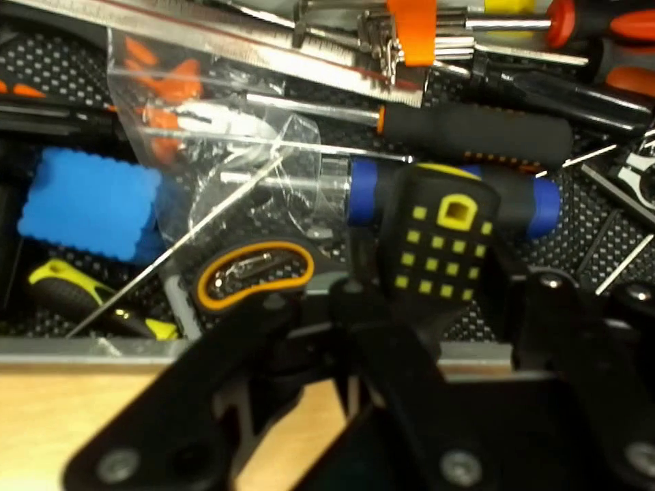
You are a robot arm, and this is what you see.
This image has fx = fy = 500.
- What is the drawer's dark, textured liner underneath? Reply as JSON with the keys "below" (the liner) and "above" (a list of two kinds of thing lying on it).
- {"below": "dark textured liner", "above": ["screwdrivers", "blue wavy-edged block"]}
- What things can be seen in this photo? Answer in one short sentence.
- A drawer holds screwdrivers, a metal ruler, a clear plastic bag, a blue wavy-edged block and other tools, with black gripper parts in front.
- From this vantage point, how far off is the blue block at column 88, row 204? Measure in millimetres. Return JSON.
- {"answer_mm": 264}
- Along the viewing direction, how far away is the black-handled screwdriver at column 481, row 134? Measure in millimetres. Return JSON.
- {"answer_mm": 275}
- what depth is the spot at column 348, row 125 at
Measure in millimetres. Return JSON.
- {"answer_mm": 294}
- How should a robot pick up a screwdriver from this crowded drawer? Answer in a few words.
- Grip it around the handle.
